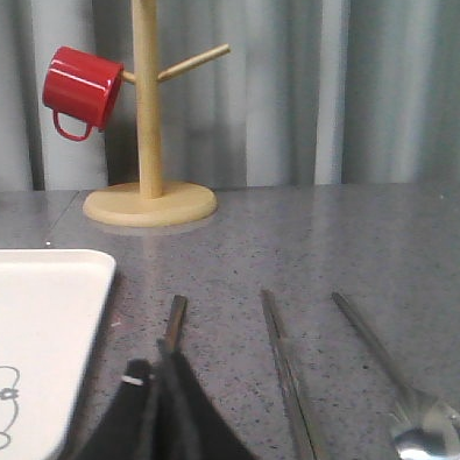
Check the distance from my fingertips to the spoon at pixel 436,443. I need it in meters. Digits only.
0.199
